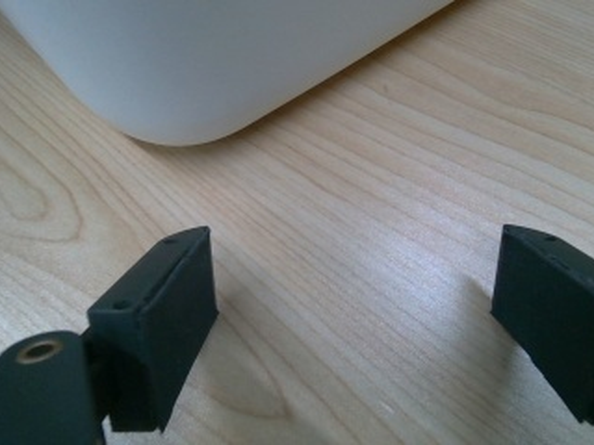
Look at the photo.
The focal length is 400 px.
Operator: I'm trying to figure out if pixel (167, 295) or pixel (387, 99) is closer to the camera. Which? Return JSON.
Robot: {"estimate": "pixel (167, 295)"}
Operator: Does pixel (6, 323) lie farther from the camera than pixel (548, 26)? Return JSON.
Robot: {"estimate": false}
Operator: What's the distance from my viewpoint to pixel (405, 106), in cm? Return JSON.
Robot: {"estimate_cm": 13.9}
